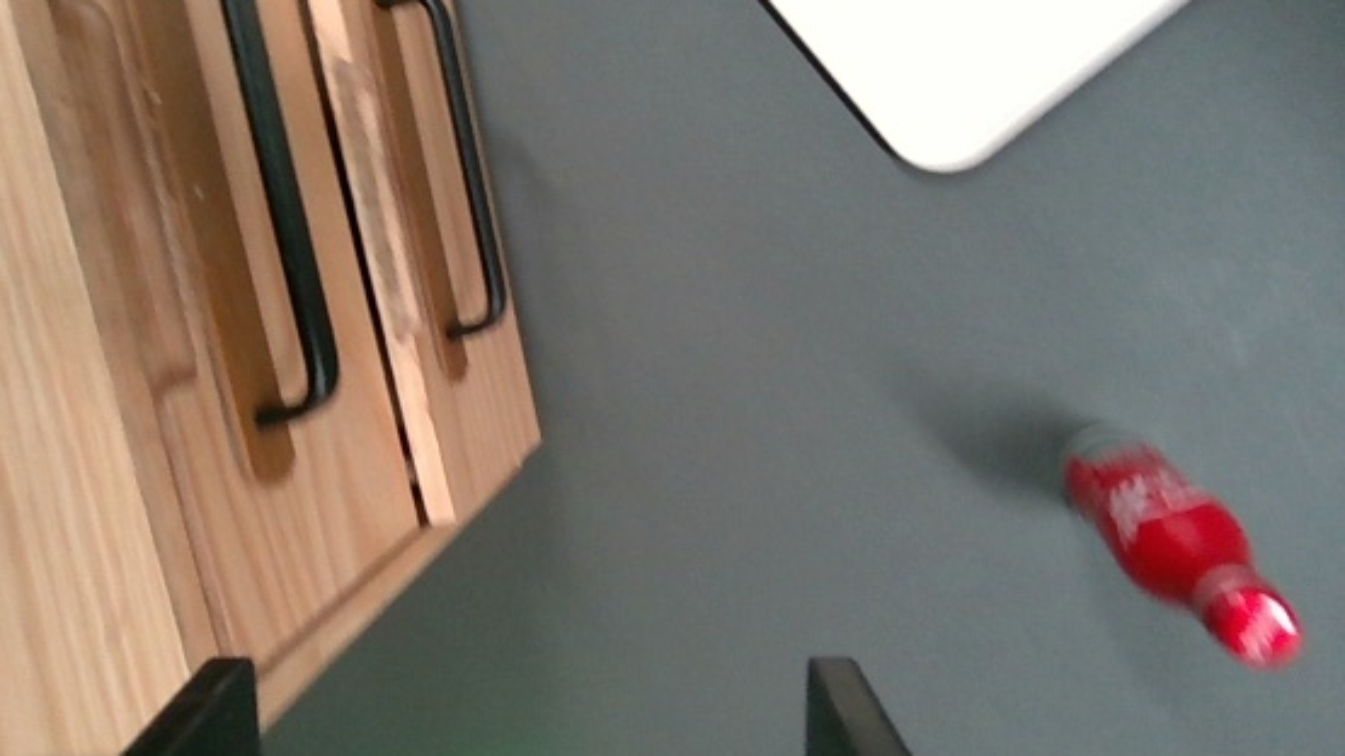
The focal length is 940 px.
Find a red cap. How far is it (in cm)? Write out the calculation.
Position in the image: (1256, 626)
Edges: (1231, 651), (1283, 599)
Apparent span = √((1283 - 1231)² + (651 - 599)²) = 74 px
Actual span ≈ 2.8 cm
Depth = focal length × actual span / apparent span = 940 × 2.8 / 74 = 35.6 cm
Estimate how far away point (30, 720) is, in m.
0.294
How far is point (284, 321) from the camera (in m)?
0.349
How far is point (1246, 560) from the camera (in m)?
0.390
